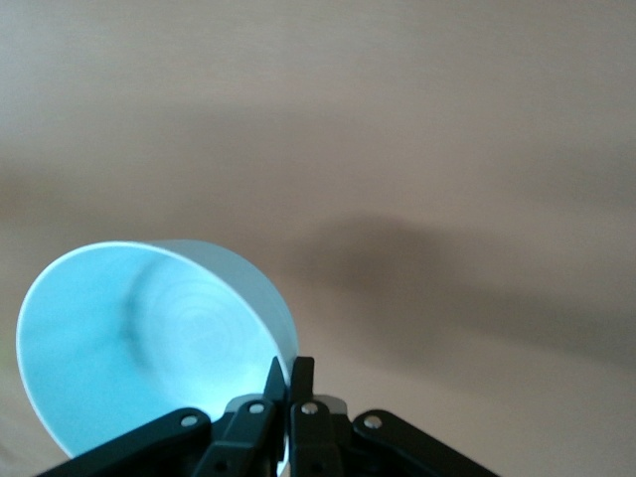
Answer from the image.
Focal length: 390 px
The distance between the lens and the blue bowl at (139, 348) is 195 mm.
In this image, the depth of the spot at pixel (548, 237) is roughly 223 mm.
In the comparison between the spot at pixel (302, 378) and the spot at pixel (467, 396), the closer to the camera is the spot at pixel (302, 378).
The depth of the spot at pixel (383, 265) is 269 mm.
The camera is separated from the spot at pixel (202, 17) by 257 mm.
